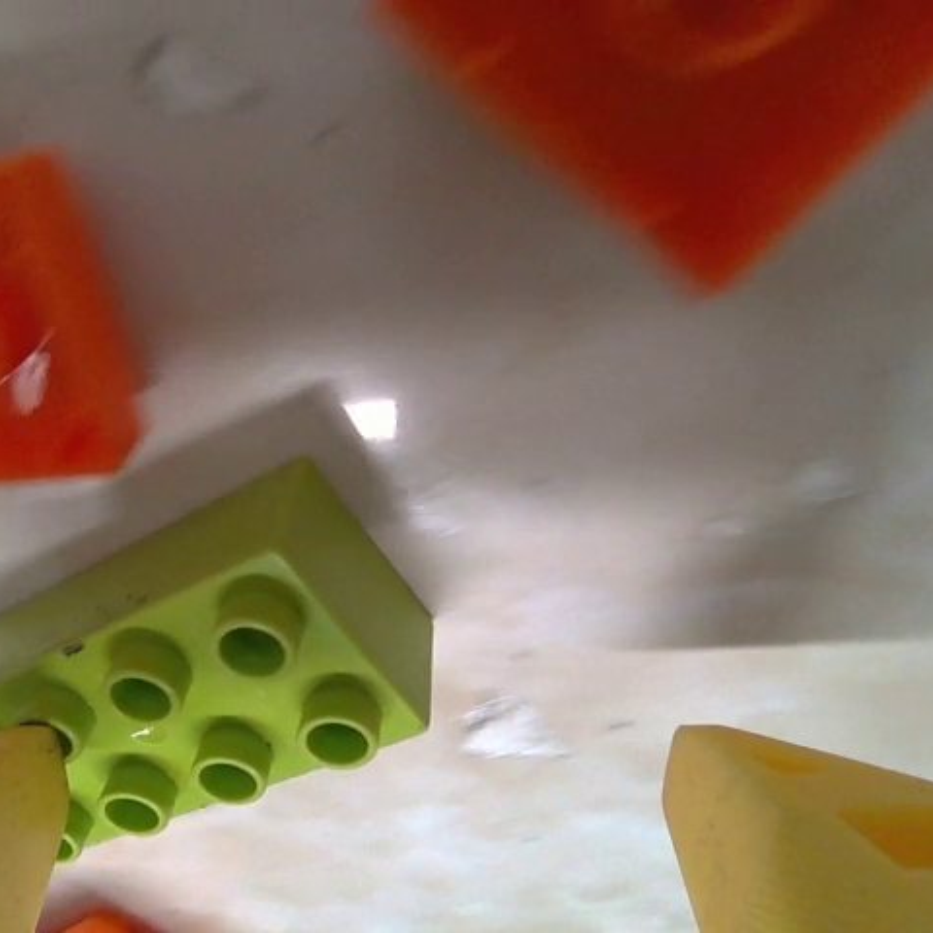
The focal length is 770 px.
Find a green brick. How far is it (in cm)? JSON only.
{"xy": [241, 652], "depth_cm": 8.5}
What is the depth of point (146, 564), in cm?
9.5
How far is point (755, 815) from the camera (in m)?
0.074
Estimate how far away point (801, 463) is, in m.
0.088
